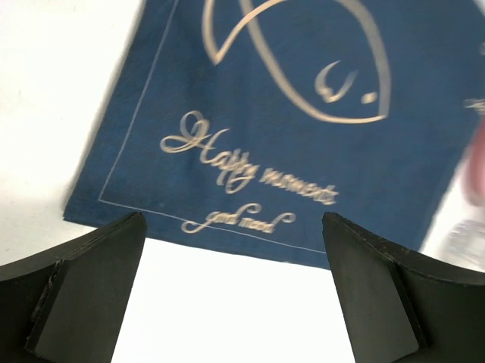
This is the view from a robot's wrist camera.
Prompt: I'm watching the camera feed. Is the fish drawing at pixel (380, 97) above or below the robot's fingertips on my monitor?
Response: above

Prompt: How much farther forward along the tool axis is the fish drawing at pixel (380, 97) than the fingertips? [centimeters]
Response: 19.2 centimeters

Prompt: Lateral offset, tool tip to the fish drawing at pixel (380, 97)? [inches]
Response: 6.0 inches to the right

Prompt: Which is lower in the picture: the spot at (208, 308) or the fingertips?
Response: the spot at (208, 308)

